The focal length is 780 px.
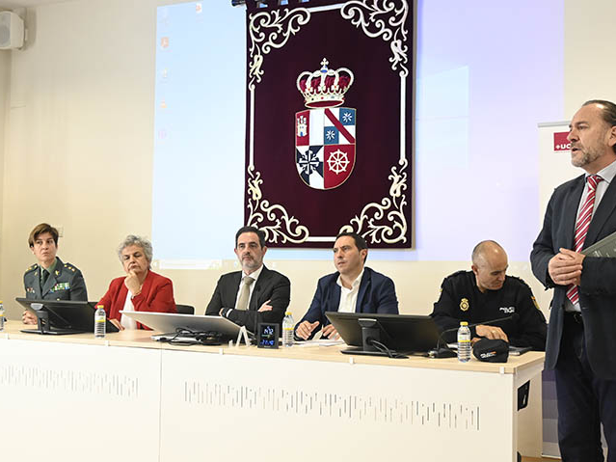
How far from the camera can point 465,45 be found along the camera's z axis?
200 inches

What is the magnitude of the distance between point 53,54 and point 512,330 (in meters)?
4.50

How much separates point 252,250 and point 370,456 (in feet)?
5.95

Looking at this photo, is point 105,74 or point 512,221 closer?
point 512,221

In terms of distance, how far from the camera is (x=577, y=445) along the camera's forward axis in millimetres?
2733

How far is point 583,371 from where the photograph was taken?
2719 mm

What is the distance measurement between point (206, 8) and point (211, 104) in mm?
736

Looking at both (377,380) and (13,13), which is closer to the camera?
(377,380)

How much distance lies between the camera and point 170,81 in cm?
604

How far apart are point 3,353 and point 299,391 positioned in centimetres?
166

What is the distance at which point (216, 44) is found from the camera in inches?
232

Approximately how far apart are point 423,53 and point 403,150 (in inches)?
26.1

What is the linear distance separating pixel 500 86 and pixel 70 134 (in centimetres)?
349

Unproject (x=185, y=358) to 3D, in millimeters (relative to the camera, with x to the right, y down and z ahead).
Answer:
(-533, 554, 3416)

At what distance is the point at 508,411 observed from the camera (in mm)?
2744

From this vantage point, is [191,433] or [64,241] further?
[64,241]

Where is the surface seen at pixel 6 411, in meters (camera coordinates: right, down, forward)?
(-1.48, 0.89, 3.87)

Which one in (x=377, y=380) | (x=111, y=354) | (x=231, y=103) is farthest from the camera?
(x=231, y=103)

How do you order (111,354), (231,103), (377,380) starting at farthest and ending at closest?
(231,103) → (111,354) → (377,380)

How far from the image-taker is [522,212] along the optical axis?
15.9ft

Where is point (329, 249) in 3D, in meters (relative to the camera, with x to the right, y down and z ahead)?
(0.15, 0.13, 5.42)

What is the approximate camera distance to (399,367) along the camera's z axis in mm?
2971

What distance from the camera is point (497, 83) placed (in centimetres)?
497
